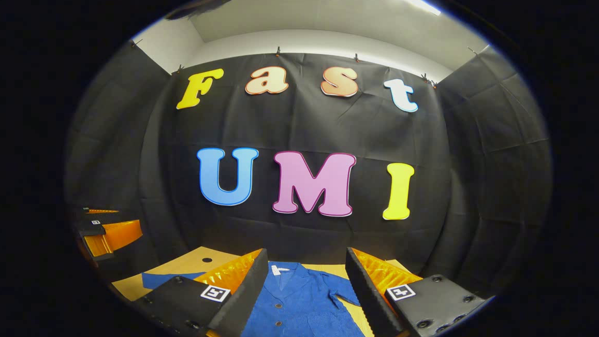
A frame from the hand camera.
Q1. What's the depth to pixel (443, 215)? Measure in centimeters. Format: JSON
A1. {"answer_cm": 65.0}

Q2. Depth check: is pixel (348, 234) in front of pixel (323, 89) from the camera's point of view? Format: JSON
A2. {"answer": true}

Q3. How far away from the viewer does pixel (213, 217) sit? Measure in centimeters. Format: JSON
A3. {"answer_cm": 74.7}

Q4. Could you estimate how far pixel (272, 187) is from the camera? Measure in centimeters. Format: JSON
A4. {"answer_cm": 74.3}

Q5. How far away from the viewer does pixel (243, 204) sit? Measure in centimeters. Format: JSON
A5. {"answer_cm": 74.4}

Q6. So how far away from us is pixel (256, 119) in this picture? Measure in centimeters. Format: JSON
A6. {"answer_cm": 78.8}

